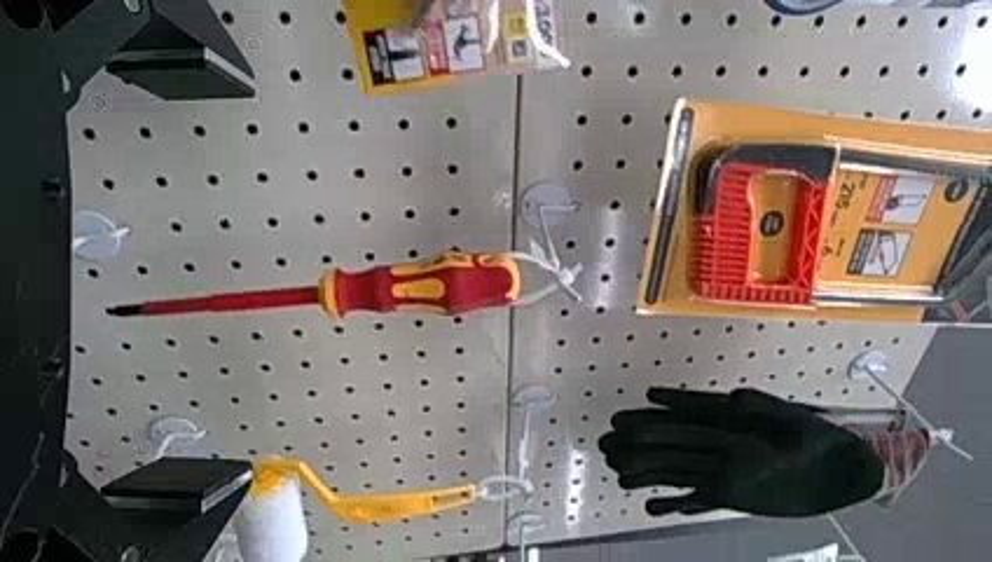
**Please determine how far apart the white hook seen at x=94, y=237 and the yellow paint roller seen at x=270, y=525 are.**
Roughly 20.9 cm.

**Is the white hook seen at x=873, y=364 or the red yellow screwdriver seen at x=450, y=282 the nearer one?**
The red yellow screwdriver.

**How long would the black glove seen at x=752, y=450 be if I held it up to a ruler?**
Roughly 19.2 cm.

